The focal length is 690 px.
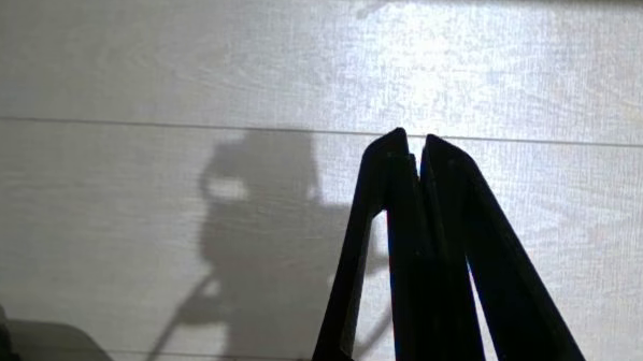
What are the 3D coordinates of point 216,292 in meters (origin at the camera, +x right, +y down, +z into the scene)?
(-0.088, 0.096, 0.604)

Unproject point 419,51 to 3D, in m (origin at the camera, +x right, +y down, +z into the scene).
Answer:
(0.085, -0.111, 0.593)

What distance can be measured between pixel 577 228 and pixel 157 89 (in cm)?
37.8

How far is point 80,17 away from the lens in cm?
61.1

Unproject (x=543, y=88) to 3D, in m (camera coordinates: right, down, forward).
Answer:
(0.190, -0.079, 0.586)

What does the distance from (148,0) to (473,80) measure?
28.6 cm

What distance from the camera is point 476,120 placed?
0.59 m

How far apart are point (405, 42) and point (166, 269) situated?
0.925 ft

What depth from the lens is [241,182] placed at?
602mm

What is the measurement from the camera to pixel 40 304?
612 millimetres

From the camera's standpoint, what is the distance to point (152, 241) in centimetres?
60.7

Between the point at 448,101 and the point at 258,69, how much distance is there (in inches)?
6.49

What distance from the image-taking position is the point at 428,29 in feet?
1.94

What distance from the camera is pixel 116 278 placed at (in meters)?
0.61

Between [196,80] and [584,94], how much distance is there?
33.2 cm

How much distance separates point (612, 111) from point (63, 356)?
0.51 metres

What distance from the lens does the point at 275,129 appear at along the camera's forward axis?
60.1 cm

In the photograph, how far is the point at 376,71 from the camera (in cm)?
59.5
